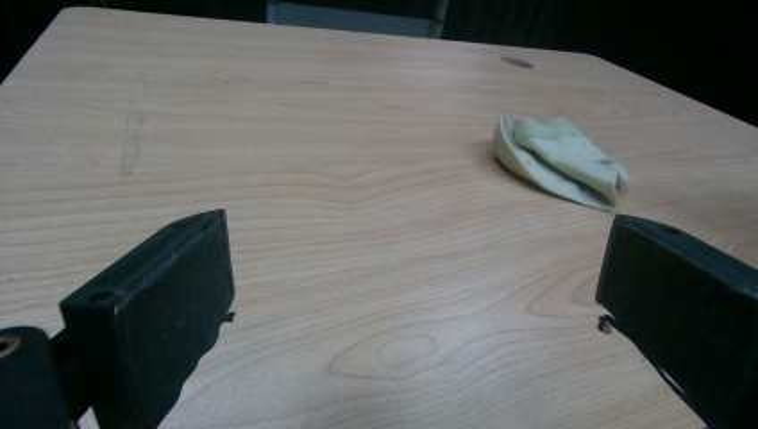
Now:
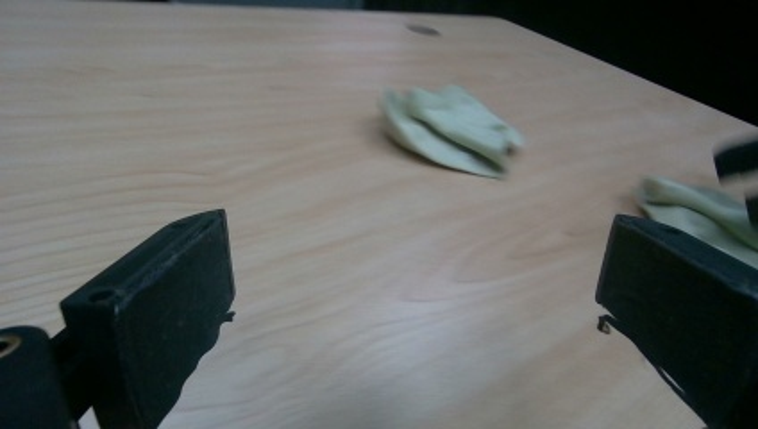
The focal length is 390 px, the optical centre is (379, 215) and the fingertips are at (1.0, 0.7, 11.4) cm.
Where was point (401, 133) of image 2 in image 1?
[514, 159]
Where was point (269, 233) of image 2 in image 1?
[400, 236]
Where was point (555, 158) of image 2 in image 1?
[662, 197]
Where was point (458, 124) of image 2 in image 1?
[566, 155]
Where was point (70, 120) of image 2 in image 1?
[227, 121]
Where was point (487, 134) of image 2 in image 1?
[595, 168]
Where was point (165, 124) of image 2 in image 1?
[301, 131]
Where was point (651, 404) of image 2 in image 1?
out of view
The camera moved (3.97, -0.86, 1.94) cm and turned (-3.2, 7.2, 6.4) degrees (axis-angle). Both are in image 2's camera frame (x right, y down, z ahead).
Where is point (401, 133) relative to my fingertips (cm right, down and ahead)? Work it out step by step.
In image 1: (514, 159)
Lens distortion: small
Without the rotation = (514, 159) rotated by (3.2, -7.2, -6.4) degrees = (454, 127)
Shift in x = 454 - 401 = 53 px
Pixels from centre = 454 - 379 = 75 px
Depth = (focal length × move right - pixels from centre × move ahead) / shift = (390 × 3.97 - 75 × 1.94) / 53 = (1548.3 - 145.5) / 53 = 1402.8 / 53 = 26.5 cm
Right of the camera = (x - centre x) × depth / focal length = (401 - 379) × 26.5 / 390 = 1.5 cm
Down from the camera = (y - centre y) × depth / focal length = (133 - 215) × 26.5 / 390 = -5.6 cm
From the fingertips = (right, down, depth) - fingertips = (1.5, -5.6, 26.5) - (1.0, 0.7, 11.4) = (0.5, -6.3, 15.1) cm
Between the fingers? no
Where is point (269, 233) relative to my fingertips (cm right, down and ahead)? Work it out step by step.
In image 1: (400, 236)
Lens distortion: small
Without the rotation = (400, 236) rotated by (3.2, -7.2, -6.4) degrees = (352, 214)
Shift in x = 352 - 269 = 83 px
Pixels from centre = 352 - 379 = -27 px
Depth = (focal length × move right - pixels from centre × move ahead) / shift = (390 × 3.97 - (-27) × 1.94) / 83 = (1548.3 - (-52.38)) / 83 = 1600.68 / 83 = 19.3 cm
Right of the camera = (x - centre x) × depth / focal length = (269 - 379) × 19.3 / 390 = -5.4 cm
Down from the camera = (y - centre y) × depth / focal length = (233 - 215) × 19.3 / 390 = 0.9 cm
From the fingertips = (right, down, depth) - fingertips = (-5.4, 0.9, 19.3) - (1.0, 0.7, 11.4) = (-6.4, 0.2, 7.9) cm
Between the fingers? no
